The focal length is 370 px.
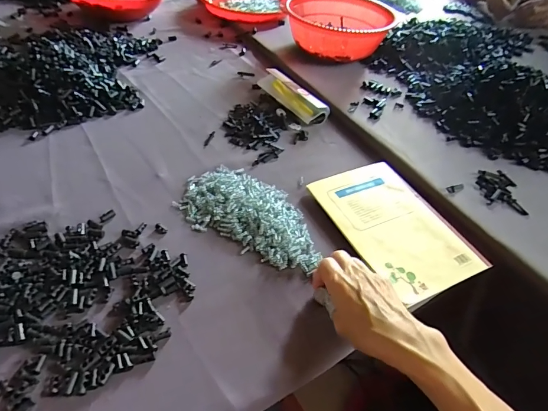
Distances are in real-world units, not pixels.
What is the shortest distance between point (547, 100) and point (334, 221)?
48.0 cm

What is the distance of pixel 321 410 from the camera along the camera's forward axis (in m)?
0.675

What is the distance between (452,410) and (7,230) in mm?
497

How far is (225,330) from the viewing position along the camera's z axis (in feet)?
1.242

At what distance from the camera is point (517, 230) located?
1.655ft

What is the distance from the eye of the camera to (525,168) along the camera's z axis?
59.6 centimetres

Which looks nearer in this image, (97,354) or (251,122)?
(97,354)

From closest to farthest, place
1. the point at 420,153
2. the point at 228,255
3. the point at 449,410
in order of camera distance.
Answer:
the point at 449,410, the point at 228,255, the point at 420,153

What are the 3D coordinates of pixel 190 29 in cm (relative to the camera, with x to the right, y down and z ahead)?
(-20.7, -43.4, 90.4)

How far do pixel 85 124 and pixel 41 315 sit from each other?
34.3 cm

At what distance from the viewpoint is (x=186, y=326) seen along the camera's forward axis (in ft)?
1.240

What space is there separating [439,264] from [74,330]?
40.6 cm

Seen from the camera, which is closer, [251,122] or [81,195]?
[81,195]

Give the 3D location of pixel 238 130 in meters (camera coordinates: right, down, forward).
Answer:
(-0.059, -0.125, 0.618)

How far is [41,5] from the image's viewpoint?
36.69 inches

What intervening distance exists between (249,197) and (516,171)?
426mm

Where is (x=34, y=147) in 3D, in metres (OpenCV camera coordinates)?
(-0.360, -0.087, 0.549)

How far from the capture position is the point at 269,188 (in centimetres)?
51.9

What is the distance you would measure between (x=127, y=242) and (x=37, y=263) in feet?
0.313

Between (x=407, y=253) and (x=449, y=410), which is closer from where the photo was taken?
(x=449, y=410)

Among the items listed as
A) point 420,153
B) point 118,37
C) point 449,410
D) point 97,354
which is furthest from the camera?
point 118,37

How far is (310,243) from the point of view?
463 millimetres

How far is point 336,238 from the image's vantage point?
47.7cm
